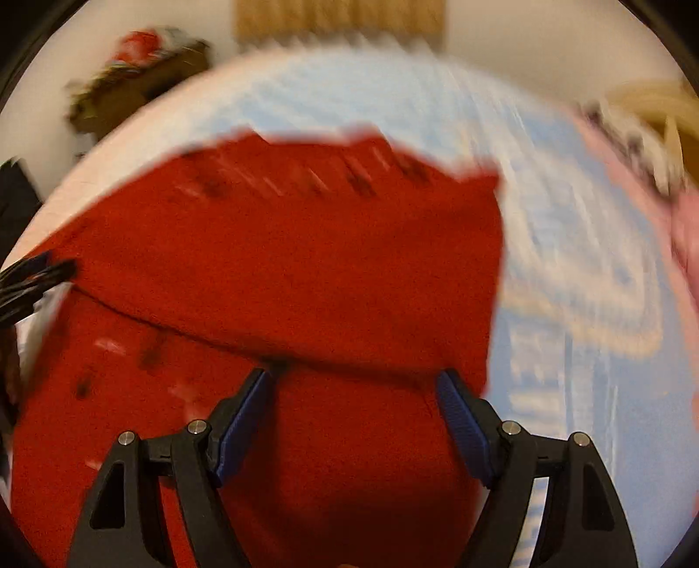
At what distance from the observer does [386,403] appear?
122 millimetres

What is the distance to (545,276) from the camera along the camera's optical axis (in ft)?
0.55

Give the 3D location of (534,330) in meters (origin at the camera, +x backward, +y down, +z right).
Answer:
(-0.143, 0.019, 0.118)

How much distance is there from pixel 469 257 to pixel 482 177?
0.12 meters

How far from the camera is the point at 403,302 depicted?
0.463ft

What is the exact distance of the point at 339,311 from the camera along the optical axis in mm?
141

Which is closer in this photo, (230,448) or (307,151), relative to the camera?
(230,448)

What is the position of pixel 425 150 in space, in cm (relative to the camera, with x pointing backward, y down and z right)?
(-24.1, -15.8, 7.7)

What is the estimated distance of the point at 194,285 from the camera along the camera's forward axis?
15.1 cm

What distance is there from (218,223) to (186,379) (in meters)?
0.12

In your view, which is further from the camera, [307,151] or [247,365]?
[307,151]

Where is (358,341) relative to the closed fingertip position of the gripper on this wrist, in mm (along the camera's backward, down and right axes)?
(-5, -16, 2)

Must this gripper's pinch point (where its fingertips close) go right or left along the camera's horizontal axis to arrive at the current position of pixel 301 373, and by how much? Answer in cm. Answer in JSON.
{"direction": "left", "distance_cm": 2.7}

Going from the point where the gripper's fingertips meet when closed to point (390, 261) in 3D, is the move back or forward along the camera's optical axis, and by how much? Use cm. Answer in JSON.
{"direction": "forward", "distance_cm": 2.7}

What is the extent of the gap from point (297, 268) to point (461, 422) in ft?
0.39

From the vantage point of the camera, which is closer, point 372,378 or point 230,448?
point 230,448

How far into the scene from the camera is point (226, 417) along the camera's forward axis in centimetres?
7.7

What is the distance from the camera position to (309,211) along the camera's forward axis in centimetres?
18.4

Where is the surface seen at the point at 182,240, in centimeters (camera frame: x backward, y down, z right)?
(-17.5, -4.7, -13.1)

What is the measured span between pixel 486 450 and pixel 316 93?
19.91 inches

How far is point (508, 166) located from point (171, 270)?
0.34 meters

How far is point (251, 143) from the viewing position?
0.24 metres

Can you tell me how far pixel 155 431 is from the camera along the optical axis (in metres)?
0.10

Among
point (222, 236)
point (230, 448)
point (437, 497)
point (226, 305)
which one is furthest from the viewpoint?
point (222, 236)

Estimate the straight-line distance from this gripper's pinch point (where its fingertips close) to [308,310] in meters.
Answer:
0.04

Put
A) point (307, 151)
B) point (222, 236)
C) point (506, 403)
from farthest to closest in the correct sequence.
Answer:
point (307, 151), point (222, 236), point (506, 403)

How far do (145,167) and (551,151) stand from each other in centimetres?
61.8
